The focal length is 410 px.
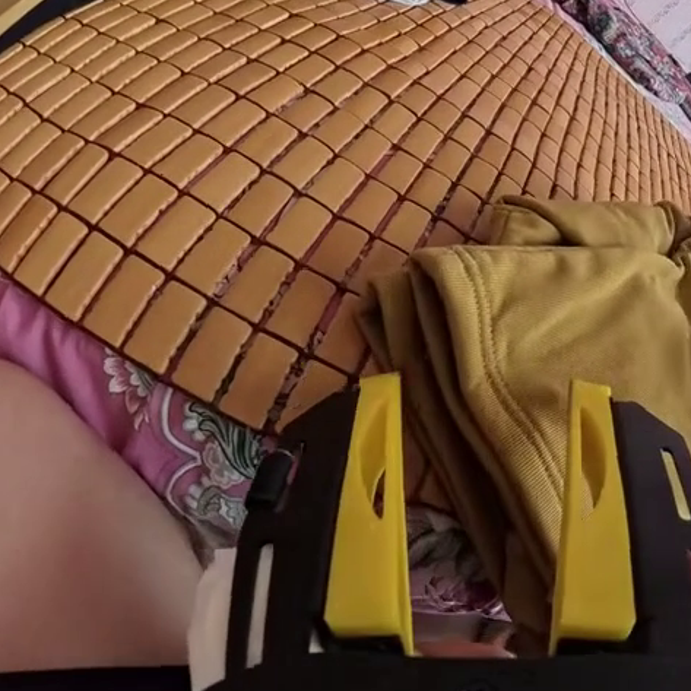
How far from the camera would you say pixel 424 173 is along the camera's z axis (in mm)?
226

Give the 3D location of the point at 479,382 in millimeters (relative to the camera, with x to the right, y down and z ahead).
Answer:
(48, 13, 144)

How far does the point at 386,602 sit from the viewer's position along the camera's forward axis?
6.1cm

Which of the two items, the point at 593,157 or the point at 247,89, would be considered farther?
the point at 593,157

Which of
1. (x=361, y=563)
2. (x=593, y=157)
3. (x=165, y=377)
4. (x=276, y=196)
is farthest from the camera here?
(x=593, y=157)

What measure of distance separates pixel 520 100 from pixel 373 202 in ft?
0.704

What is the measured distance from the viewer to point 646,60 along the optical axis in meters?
0.523

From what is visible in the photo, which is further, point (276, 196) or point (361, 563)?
point (276, 196)

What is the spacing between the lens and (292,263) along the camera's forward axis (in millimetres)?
182

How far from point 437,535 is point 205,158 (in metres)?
0.202

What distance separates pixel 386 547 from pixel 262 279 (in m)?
0.130

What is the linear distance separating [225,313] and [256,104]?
5.00 inches

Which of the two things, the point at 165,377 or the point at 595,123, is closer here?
the point at 165,377

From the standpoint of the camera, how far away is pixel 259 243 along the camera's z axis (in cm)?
18.3

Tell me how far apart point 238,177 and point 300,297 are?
69mm

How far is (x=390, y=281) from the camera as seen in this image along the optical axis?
0.565 feet

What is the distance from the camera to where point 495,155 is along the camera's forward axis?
25.2cm

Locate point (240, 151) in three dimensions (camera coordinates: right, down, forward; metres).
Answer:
(-0.057, -0.094, 0.198)

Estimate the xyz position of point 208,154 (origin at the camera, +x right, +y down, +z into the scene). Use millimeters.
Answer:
(-72, -90, 191)

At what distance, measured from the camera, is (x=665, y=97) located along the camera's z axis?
1.755 ft

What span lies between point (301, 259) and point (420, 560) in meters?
0.140

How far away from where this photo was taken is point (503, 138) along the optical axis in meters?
0.266

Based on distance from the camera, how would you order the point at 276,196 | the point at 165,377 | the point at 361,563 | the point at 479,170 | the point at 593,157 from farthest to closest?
1. the point at 593,157
2. the point at 479,170
3. the point at 276,196
4. the point at 165,377
5. the point at 361,563
